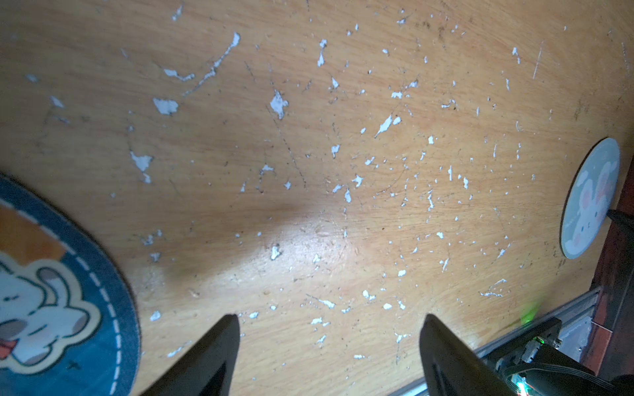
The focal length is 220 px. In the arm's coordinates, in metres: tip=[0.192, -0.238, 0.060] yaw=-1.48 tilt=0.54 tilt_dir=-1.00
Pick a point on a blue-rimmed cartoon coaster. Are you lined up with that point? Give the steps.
Blue-rimmed cartoon coaster: pixel (69, 325)
Going straight down, the gripper lands at: (282, 267)
Gap right in the image ~ -0.096 m
Gap up in the image ~ -0.001 m
Image right, in the arm's axes = (cos(yaw), sin(yaw)) = (cos(-1.48), sin(-1.48)) = (0.091, -0.996)
Image up, in the arm's axes = (-sin(yaw), cos(yaw)) = (0.996, 0.091)
Move = gap right * image right + gap up * image up = -0.096 * (0.091, -0.996) + (-0.001) * (0.996, 0.091) = (-0.010, 0.096) m
Goal = tip + move = (0.192, -0.238) + (-0.010, 0.096) = (0.182, -0.142) m
Length of the move = sqrt((-0.010)**2 + 0.096**2) = 0.097 m
Lined up (within 0.02 m)? 0.097 >= 0.02, so no
